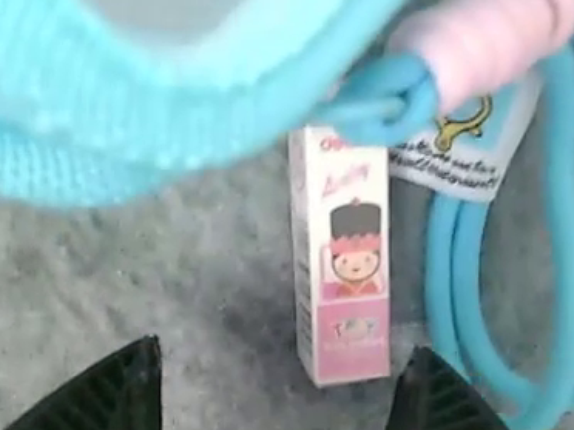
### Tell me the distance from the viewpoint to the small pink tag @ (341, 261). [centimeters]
14 centimeters.

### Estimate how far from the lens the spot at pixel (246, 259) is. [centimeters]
15 centimeters.

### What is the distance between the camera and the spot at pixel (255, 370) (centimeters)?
16 centimeters.

